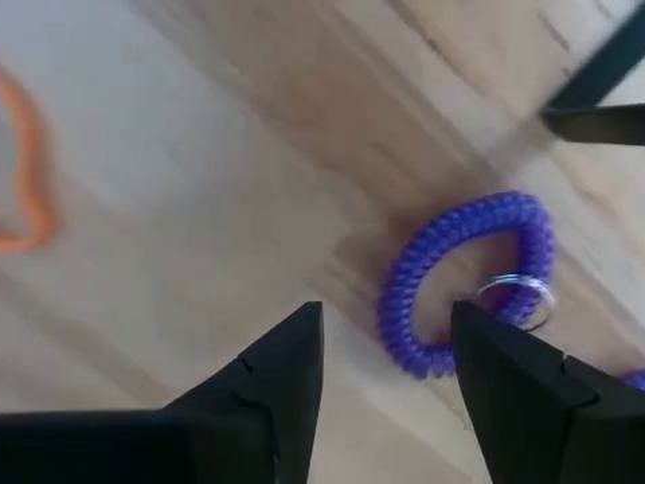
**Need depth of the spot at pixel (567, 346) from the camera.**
Looking through the camera, the spot at pixel (567, 346) is about 0.137m away.

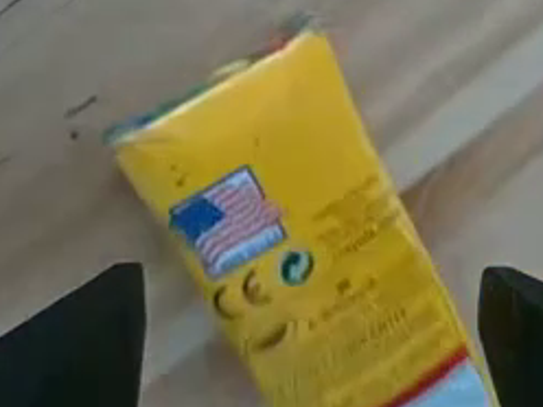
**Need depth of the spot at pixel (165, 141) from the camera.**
Looking through the camera, the spot at pixel (165, 141) is about 0.098m away.

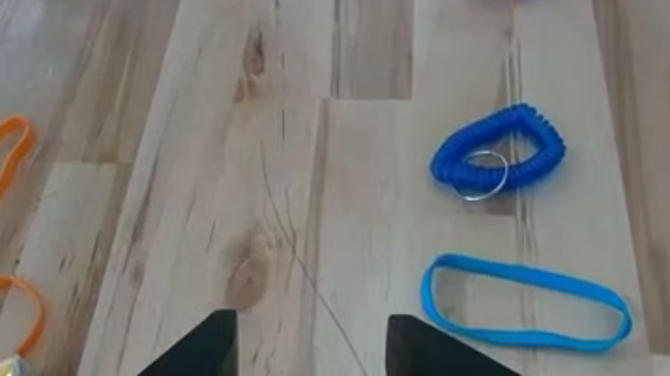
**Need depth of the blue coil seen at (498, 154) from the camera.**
Looking through the camera, the blue coil seen at (498, 154) is about 0.281m away.

